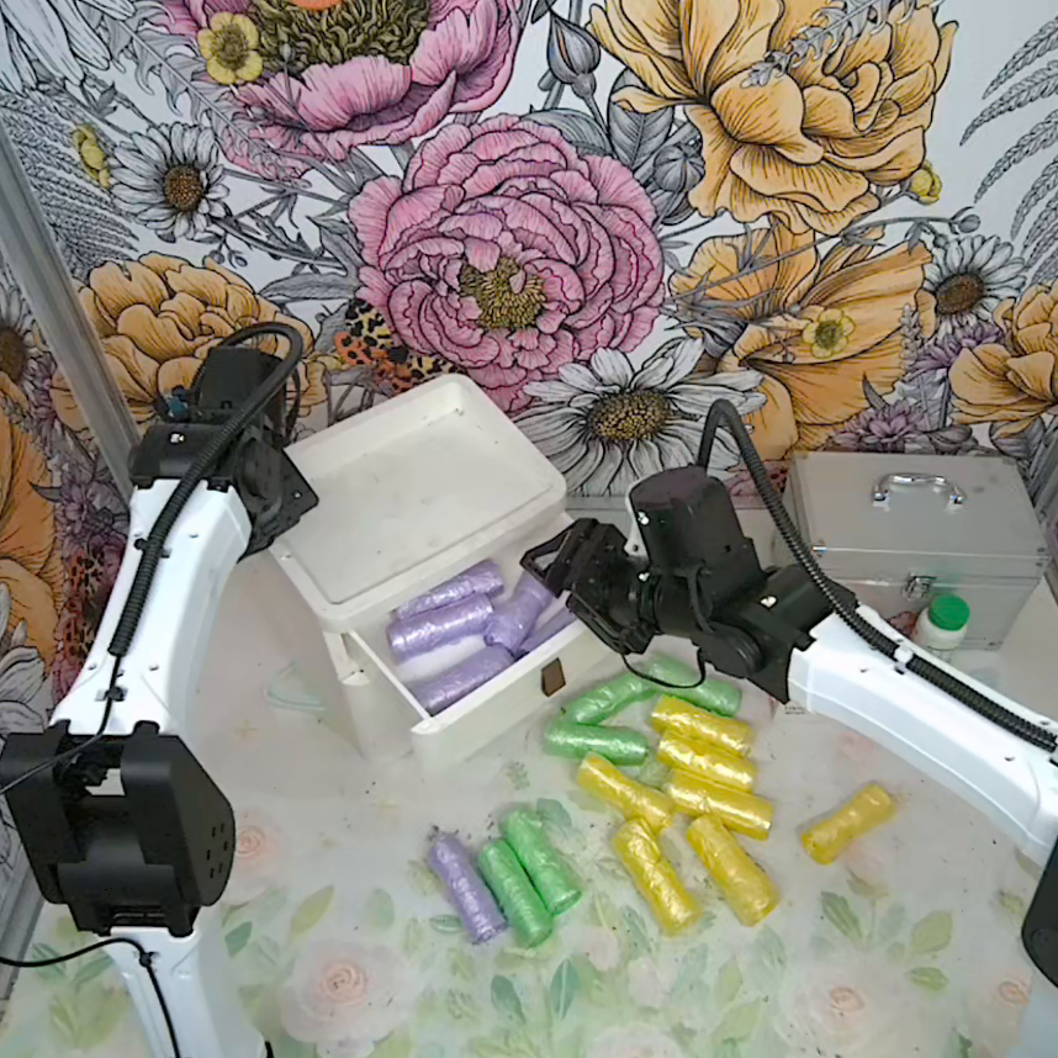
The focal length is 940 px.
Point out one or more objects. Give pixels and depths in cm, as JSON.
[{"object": "white pulled-out drawer", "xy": [359, 647], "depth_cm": 81.6}, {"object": "white drawer cabinet", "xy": [386, 482], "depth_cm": 93.3}, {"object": "white bottle green cap", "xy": [942, 625], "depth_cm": 100.0}, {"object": "silver metal case", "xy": [877, 520], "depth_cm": 101.4}]
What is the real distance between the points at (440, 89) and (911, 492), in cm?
64.3
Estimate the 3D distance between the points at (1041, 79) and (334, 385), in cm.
80.3
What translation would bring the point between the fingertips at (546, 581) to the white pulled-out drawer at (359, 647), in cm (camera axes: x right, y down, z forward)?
-16.3, 5.8, -1.1
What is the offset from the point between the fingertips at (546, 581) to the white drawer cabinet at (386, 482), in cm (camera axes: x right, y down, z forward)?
-16.1, -9.9, 10.6
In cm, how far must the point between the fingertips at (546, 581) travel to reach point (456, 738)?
15.8
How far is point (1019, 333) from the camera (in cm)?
109.0
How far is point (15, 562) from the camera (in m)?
0.969
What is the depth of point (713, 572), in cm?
63.2
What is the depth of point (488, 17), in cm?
83.7
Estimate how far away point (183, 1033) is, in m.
0.592
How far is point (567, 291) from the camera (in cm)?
103.9
